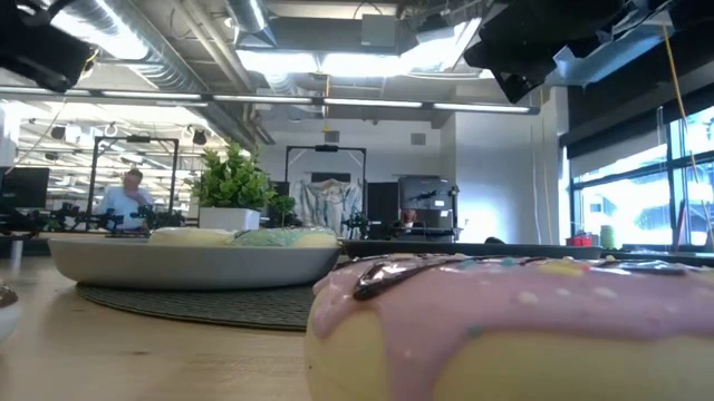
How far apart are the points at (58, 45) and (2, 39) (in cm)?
7.9
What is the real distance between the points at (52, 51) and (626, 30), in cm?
41.2
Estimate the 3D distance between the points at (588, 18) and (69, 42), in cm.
33.4
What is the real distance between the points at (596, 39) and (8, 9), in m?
0.389
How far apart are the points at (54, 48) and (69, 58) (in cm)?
0.9
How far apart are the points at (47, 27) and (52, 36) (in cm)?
0.6
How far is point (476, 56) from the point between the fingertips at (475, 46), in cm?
1.2
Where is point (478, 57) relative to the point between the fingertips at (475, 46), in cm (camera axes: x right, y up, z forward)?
0.5, -0.3, 1.1
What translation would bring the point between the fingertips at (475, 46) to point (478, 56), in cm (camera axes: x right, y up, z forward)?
0.5, -0.2, 1.1
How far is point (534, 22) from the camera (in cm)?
23.0
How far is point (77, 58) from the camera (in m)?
0.247
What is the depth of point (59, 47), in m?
0.239
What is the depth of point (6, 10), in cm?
21.9
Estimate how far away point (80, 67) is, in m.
0.250
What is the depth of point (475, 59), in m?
0.257
